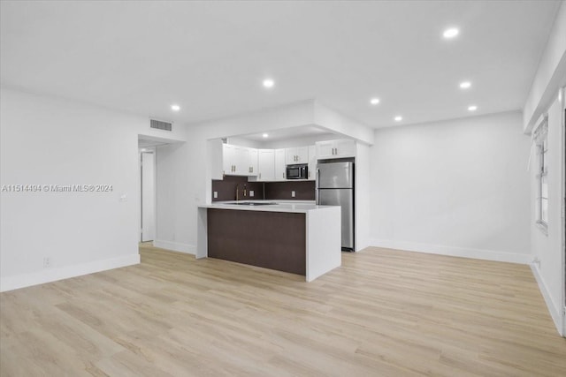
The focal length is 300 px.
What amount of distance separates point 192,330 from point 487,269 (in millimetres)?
4614

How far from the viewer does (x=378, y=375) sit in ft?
6.87

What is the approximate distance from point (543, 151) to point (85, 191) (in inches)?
266

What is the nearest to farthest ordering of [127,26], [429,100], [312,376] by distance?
[312,376]
[127,26]
[429,100]

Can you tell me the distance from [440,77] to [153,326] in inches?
167

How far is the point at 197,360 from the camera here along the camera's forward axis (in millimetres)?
2287

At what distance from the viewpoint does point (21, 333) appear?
2740 mm

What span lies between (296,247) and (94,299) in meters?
2.70

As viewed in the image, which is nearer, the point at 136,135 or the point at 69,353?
the point at 69,353

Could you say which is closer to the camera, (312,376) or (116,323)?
(312,376)

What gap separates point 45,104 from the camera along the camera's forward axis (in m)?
4.31

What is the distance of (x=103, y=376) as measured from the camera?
2.10 m

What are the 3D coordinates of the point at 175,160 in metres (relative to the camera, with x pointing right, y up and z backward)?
(-2.31, 0.61, -6.43)

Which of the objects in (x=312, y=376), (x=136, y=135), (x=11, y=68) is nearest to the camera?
(x=312, y=376)

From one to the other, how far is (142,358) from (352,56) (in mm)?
3314

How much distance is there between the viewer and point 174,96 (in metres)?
4.41

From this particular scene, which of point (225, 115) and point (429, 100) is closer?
point (429, 100)

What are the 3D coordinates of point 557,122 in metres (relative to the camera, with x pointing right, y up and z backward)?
(2.67, 0.65, -2.91)

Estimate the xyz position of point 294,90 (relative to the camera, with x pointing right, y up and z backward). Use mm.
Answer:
(151, 1339, -4078)

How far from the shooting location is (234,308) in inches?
129

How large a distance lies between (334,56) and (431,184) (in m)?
4.09

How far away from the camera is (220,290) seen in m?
3.85

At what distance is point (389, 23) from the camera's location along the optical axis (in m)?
2.47
